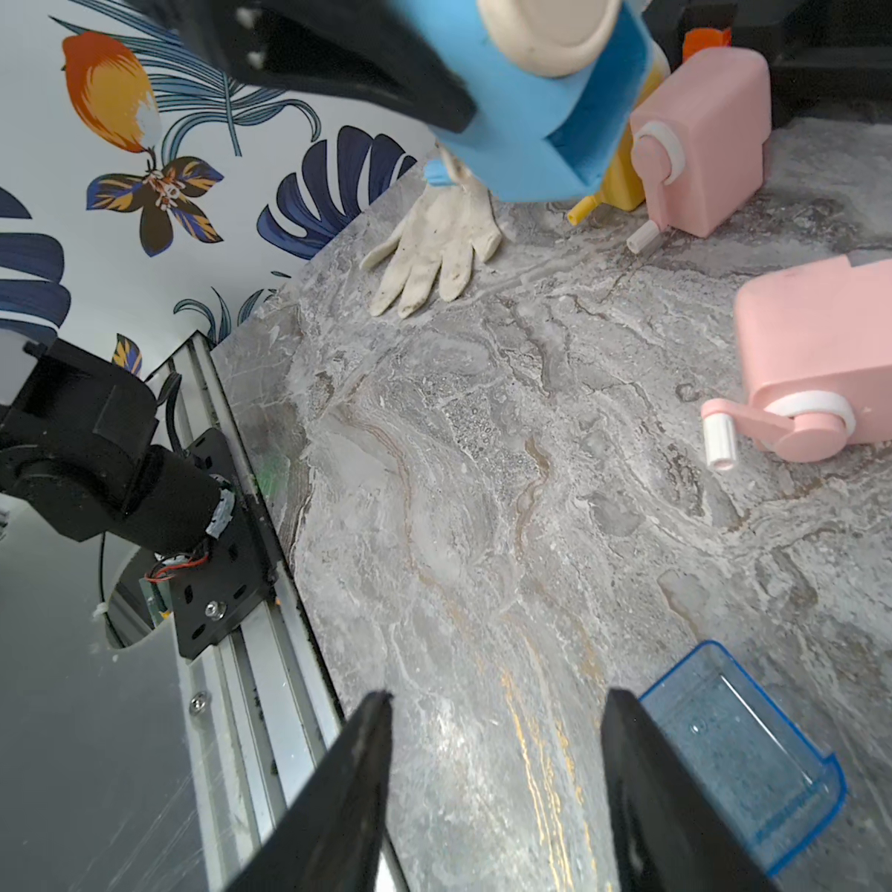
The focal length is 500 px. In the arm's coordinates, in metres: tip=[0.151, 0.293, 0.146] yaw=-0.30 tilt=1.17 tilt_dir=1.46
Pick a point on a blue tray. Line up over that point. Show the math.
Blue tray: pixel (777, 791)
Where the gripper would land: (640, 792)
Error right in the image ≈ 0.048 m
Error up in the image ≈ -0.001 m
Image right, in the arm's axes = (cos(yaw), sin(yaw)) = (cos(-0.30), sin(-0.30)) = (0.955, -0.296)
Image up, in the arm's axes = (-sin(yaw), cos(yaw)) = (0.296, 0.955)
Move = error right × image right + error up × image up = 0.048 × (0.955, -0.296) + (-0.001) × (0.296, 0.955) = (0.046, -0.015) m
New position = tip + move = (0.151, 0.293) + (0.046, -0.015) = (0.197, 0.278) m
Distance to move = √(0.046² + (-0.015)²) = 0.048 m
Lined up before the move (within 0.02 m)? 0.048 ≥ 0.02, so no
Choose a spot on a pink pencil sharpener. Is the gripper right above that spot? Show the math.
Pink pencil sharpener: pixel (861, 345)
Where the gripper would land: (640, 792)
Error right in the image ≈ 0.117 m
Error up in the image ≈ 0.128 m
Image right, in the arm's axes = (cos(yaw), sin(yaw)) = (cos(-0.30), sin(-0.30)) = (0.955, -0.296)
Image up, in the arm's axes = (-sin(yaw), cos(yaw)) = (0.296, 0.955)
Move = error right × image right + error up × image up = 0.117 × (0.955, -0.296) + 0.128 × (0.296, 0.955) = (0.150, 0.088) m
New position = tip + move = (0.151, 0.293) + (0.150, 0.088) = (0.301, 0.381) m
Distance to move = √(0.150² + 0.088²) = 0.174 m
Lined up (within 0.02 m)? 0.174 ≥ 0.02, so no
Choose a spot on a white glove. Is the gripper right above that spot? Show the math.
White glove: pixel (445, 227)
Where the gripper would land: (640, 792)
Error right in the image ≈ -0.112 m
Error up in the image ≈ 0.416 m
Image right, in the arm's axes = (cos(yaw), sin(yaw)) = (cos(-0.30), sin(-0.30)) = (0.955, -0.296)
Image up, in the arm's axes = (-sin(yaw), cos(yaw)) = (0.296, 0.955)
Move = error right × image right + error up × image up = -0.112 × (0.955, -0.296) + 0.416 × (0.296, 0.955) = (0.016, 0.430) m
New position = tip + move = (0.151, 0.293) + (0.016, 0.430) = (0.167, 0.723) m
Distance to move = √(0.016² + 0.430²) = 0.430 m
Lined up (within 0.02 m)? 0.430 ≥ 0.02, so no
